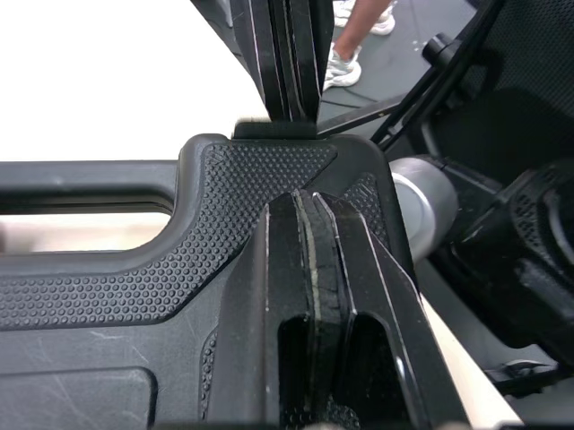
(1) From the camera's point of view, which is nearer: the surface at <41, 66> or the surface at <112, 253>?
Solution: the surface at <112, 253>
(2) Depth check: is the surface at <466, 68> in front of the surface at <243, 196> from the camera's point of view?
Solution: no
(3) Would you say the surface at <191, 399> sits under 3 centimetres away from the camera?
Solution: no
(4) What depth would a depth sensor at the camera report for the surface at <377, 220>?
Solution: 11.4 centimetres
